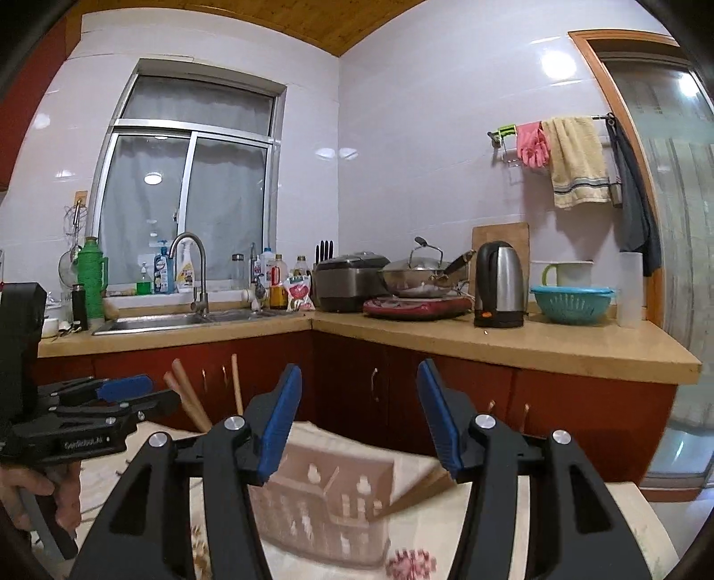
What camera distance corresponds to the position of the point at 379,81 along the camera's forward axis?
4.585 ft

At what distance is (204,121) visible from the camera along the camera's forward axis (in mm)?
1281

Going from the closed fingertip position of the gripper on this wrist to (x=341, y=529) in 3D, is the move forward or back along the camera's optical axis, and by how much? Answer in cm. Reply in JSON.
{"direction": "forward", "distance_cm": 6.1}

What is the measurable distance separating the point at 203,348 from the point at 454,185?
119.7 centimetres

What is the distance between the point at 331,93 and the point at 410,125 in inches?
35.80

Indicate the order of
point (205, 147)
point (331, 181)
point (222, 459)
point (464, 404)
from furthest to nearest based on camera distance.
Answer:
point (331, 181) → point (205, 147) → point (464, 404) → point (222, 459)

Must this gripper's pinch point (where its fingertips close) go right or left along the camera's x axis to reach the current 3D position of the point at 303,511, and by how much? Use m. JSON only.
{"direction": "left", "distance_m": 0.054}

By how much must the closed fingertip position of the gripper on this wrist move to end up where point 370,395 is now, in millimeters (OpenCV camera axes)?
(33, 245, 656)

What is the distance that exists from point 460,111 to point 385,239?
80.5cm

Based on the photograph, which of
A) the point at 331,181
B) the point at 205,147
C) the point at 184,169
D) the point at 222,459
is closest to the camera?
the point at 222,459

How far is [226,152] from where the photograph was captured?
4.577 feet

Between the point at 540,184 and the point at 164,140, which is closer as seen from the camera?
the point at 540,184

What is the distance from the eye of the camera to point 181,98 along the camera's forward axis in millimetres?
1133

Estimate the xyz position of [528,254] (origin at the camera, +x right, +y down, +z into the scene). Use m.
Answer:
(0.631, -0.173, 0.873)

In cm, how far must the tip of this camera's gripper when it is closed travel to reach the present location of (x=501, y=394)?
48.0

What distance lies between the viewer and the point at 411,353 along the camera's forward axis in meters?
0.662

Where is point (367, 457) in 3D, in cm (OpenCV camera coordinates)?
(0.8, 15.5, 24.0)

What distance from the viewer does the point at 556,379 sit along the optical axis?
399 mm

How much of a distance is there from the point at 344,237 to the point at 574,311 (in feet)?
4.608

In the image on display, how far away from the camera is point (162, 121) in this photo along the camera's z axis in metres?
1.010

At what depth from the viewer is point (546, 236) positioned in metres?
0.838

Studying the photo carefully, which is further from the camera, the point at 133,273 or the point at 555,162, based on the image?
the point at 133,273

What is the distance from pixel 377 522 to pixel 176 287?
53.77 inches

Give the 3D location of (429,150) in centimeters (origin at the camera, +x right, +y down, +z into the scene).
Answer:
(35.6, -75.8, 120.2)

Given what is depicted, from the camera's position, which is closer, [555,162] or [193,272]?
[555,162]

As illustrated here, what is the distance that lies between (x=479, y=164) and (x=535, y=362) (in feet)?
3.113

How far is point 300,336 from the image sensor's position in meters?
0.971
